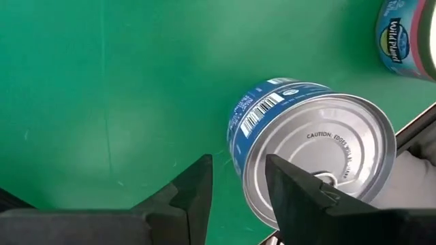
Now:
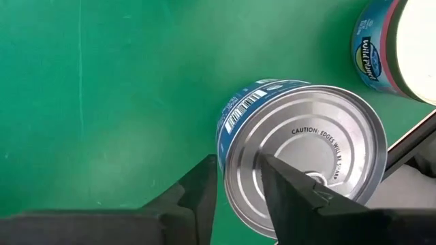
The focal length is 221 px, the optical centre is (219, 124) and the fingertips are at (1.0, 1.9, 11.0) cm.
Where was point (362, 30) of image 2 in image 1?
[391, 11]
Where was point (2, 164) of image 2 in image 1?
[21, 144]
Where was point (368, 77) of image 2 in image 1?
[390, 60]
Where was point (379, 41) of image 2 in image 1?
[411, 23]
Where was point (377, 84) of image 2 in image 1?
[399, 66]
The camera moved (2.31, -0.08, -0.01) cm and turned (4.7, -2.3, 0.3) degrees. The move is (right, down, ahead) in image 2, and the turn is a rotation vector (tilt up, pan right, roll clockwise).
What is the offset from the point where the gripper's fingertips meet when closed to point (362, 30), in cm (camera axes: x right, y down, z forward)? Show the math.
Match in image 1: (391, 11)
Lens distortion: small
Without the rotation = (391, 11) rotated by (-4.7, 2.3, -0.3) degrees = (398, 29)
Disparity in x = 398 - 362 = 36 px
Pixels from centre = 398 - 219 = 179 px
Depth = (focal length * move right - pixels from centre * move ahead) / disparity = (221 * 2.31 - 179 * (-0.01)) / 36 = (510.51 - (-1.79)) / 36 = 512.3 / 36 = 14.2 cm
Right of the camera = (x - centre x) * depth / focal length = (362 - 219) * 14.2 / 221 = 9.2 cm
Down from the camera = (y - centre y) * depth / focal length = (30 - 124) * 14.2 / 221 = -6.0 cm
Offset = (right, down, depth) - fingertips = (9.2, -6.0, 14.2) - (1.0, 1.9, 11.0) = (8.2, -7.9, 3.2) cm
Is that point where the fingertips would close? no
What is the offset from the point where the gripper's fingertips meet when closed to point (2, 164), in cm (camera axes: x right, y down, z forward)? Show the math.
Match in image 1: (21, 144)
Lens distortion: small
Without the rotation = (21, 144) rotated by (-4.7, 2.3, -0.3) degrees = (35, 162)
Disparity in x = 35 - 2 = 33 px
Pixels from centre = 35 - 219 = -184 px
Depth = (focal length * move right - pixels from centre * move ahead) / disparity = (221 * 2.31 - (-184) * (-0.01)) / 33 = (510.51 - 1.84) / 33 = 508.67 / 33 = 15.4 cm
Right of the camera ~ -15.3 cm
Down from the camera ~ 2.8 cm
Offset = (right, down, depth) - fingertips = (-15.3, 2.8, 15.4) - (1.0, 1.9, 11.0) = (-16.3, 0.9, 4.4) cm
Is that point where the fingertips would close? no
